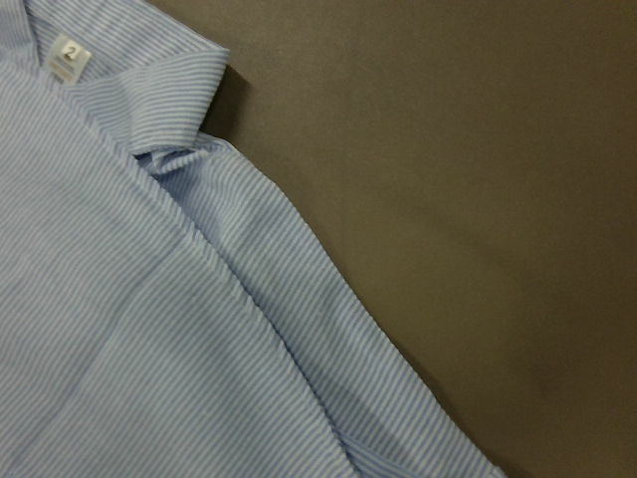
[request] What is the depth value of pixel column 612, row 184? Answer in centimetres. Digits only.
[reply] 17.1
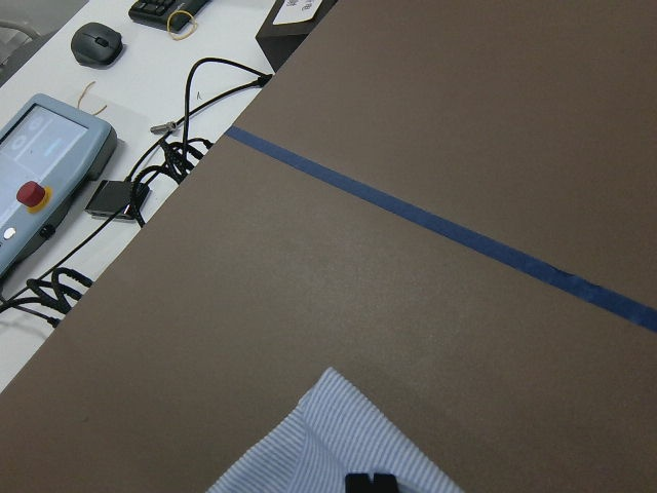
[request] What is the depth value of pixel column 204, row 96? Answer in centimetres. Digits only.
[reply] 61.0
